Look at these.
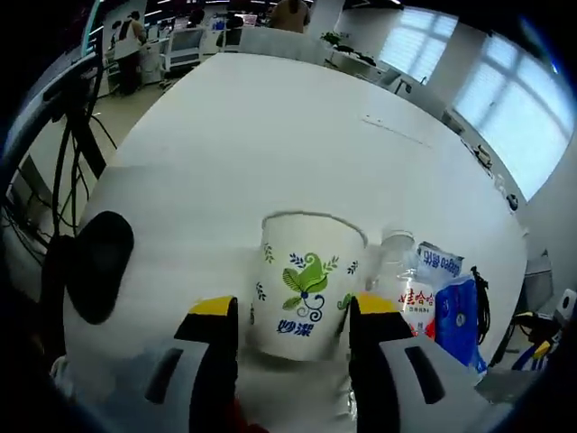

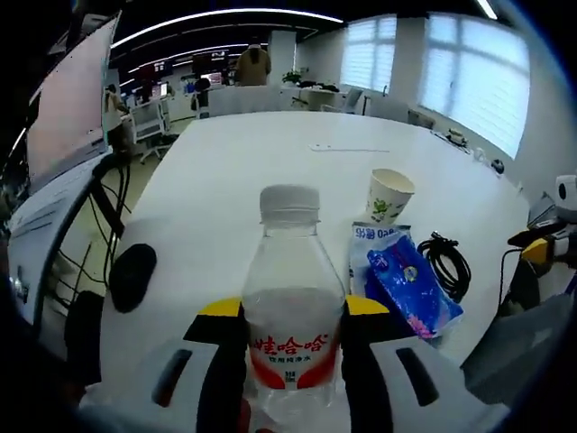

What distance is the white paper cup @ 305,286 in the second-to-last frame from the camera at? 8.8cm
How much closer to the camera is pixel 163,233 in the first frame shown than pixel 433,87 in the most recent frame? 151.0cm
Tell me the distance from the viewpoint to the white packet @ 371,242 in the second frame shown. 24.1cm
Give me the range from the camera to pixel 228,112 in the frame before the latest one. 26.4cm
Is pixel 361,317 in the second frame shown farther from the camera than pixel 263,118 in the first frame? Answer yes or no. No
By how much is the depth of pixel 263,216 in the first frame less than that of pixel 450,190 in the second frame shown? 23.9cm
